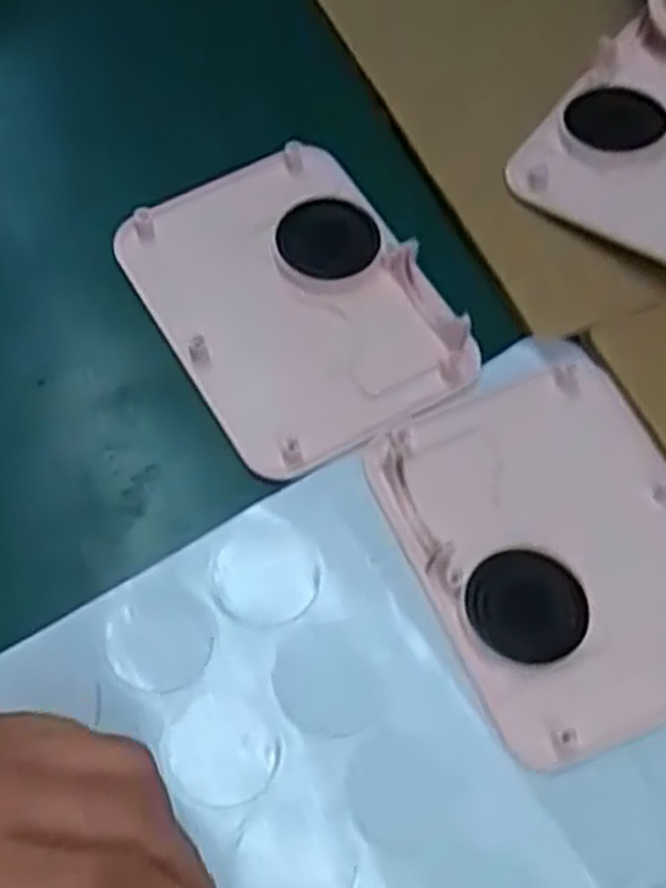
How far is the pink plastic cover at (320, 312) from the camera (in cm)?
35.6
